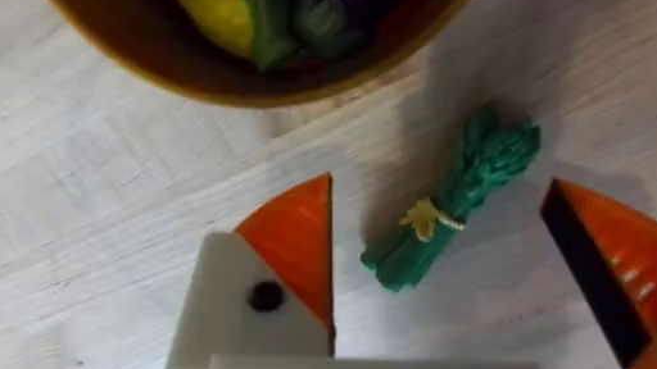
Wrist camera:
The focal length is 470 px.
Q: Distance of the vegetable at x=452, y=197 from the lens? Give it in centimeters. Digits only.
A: 22
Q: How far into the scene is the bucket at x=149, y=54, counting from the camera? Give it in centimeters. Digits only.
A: 15
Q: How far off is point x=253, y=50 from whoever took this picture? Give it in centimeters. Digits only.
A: 17
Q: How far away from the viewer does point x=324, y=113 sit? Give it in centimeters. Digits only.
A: 24
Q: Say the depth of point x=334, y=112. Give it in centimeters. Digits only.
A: 24
